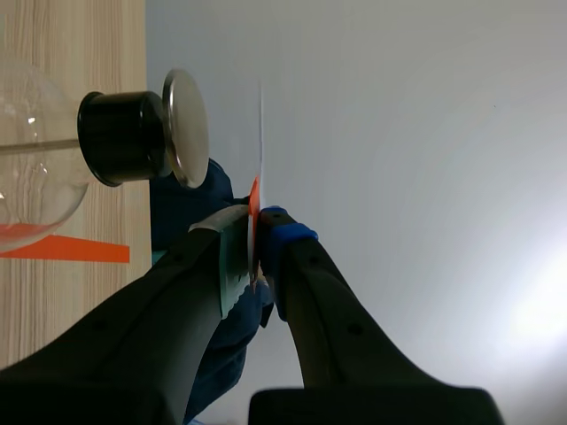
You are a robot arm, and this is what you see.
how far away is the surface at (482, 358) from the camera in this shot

about 152.0 cm

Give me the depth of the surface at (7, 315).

about 22.3 cm

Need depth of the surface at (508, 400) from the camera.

about 174.3 cm

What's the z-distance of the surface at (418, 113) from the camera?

about 89.1 cm

